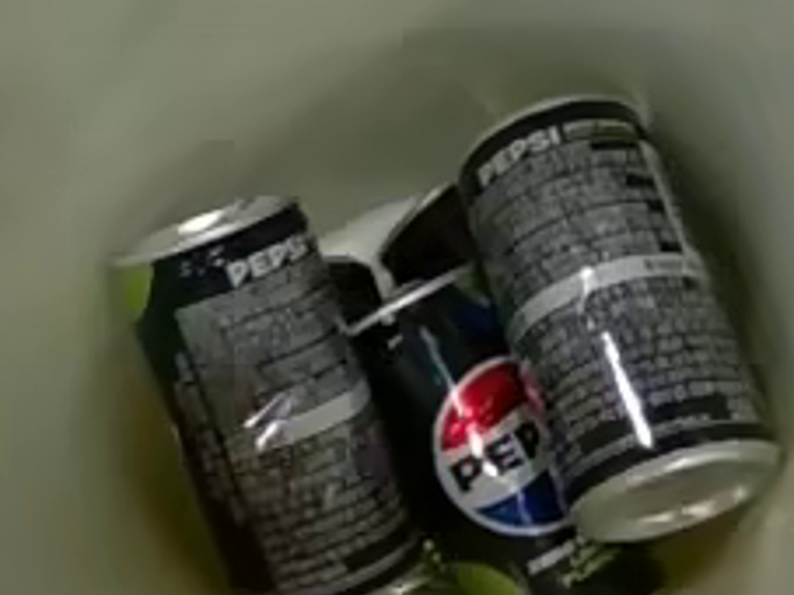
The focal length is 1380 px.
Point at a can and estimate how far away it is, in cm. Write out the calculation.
Position in the image: (645, 390)
Edges: (535, 106), (691, 522)
Size in pixels = sqrt((691 - 535)^2 + (522 - 106)^2) = 444 px
Actual size ≈ 10.7 cm
Distance = focal length * actual size / size in pixels = 1380 * 10.7 / 444 = 33.3 cm
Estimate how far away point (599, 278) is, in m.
0.320
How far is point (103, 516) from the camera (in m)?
0.321
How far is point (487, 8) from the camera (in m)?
0.349
